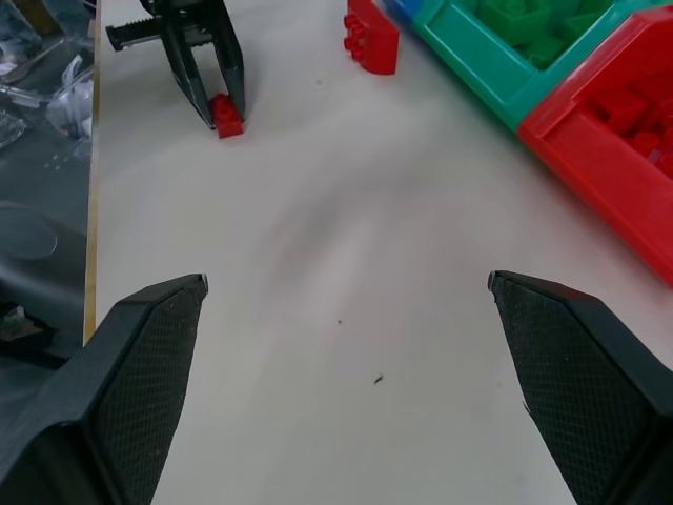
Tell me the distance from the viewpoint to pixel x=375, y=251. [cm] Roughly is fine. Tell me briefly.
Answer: The distance from the camera to pixel x=375, y=251 is 20 cm.
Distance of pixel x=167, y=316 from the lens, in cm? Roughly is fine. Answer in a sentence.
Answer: From where the picture was taken, pixel x=167, y=316 is about 8 cm away.
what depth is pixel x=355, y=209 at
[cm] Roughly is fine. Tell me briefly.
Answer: Pixel x=355, y=209 lies at roughly 22 cm from the camera.
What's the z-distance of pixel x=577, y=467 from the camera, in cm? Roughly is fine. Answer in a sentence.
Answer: In this image, the depth of pixel x=577, y=467 is roughly 7 cm.
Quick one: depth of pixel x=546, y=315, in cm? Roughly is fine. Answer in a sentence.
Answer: The estimated depth of pixel x=546, y=315 from the camera is 8 cm.
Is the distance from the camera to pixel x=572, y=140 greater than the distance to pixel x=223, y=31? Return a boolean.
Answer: False
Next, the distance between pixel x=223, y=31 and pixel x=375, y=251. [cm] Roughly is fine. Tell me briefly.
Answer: The distance from pixel x=223, y=31 to pixel x=375, y=251 is 17 cm.
